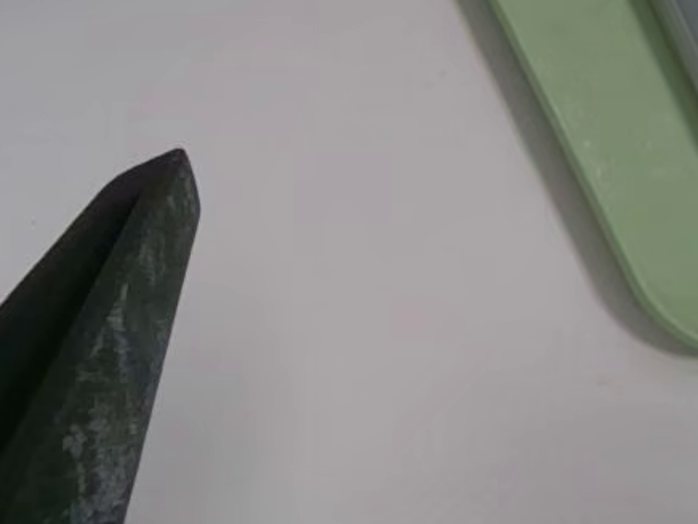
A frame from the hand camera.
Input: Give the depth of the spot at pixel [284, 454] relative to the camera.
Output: About 28.9 cm
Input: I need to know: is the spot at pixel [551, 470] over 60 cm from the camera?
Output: Nope
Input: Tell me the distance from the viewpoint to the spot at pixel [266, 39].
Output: About 32.5 cm
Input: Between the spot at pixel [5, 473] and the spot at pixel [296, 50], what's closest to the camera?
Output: The spot at pixel [5, 473]
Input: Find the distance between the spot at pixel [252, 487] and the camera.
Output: About 28.7 cm
